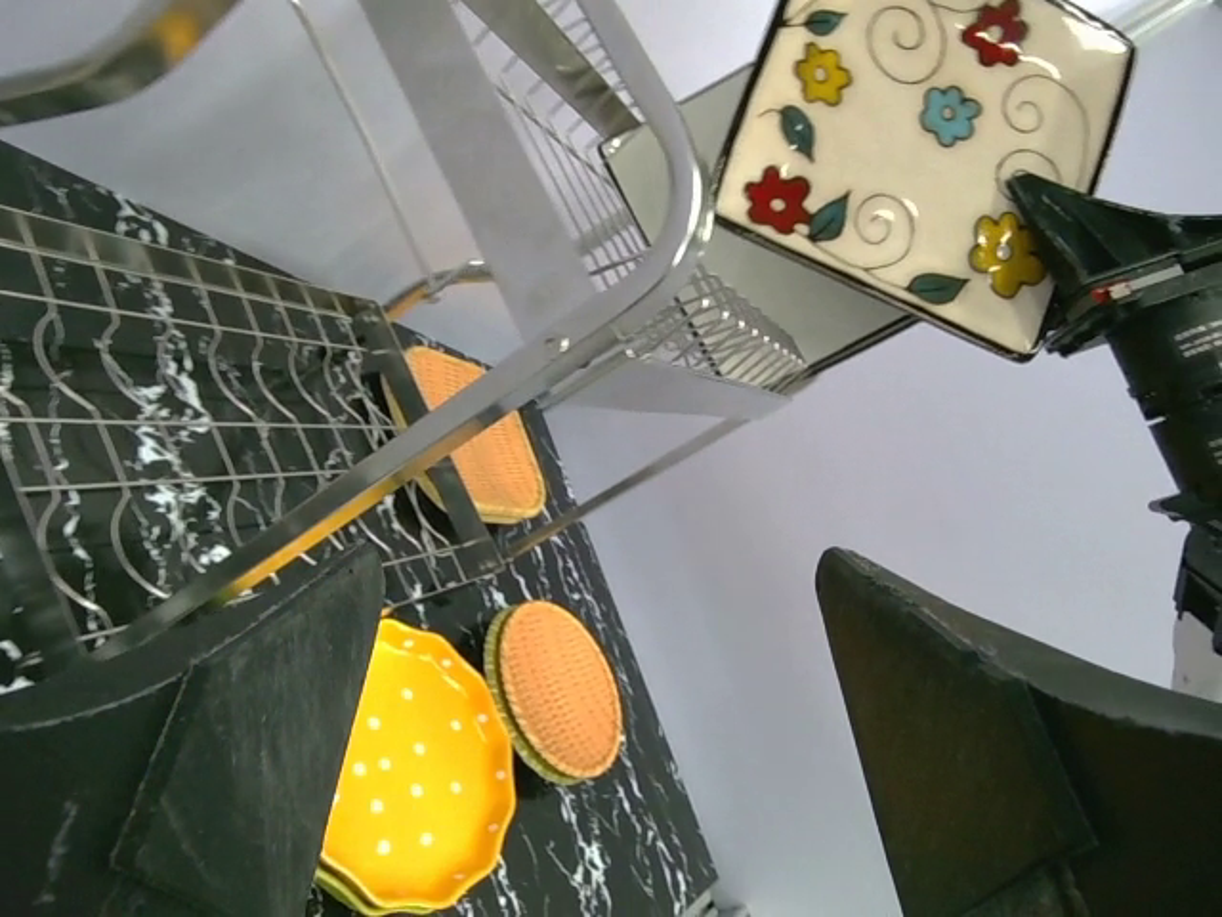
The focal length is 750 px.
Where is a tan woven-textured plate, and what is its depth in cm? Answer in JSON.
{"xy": [554, 686], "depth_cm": 73.9}
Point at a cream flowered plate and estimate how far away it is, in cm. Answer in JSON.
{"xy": [888, 119], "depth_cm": 41.9}
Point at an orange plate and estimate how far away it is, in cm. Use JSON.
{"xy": [426, 801], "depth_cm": 52.4}
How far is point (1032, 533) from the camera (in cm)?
81.3
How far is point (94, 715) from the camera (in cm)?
6.5
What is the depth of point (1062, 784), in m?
0.07
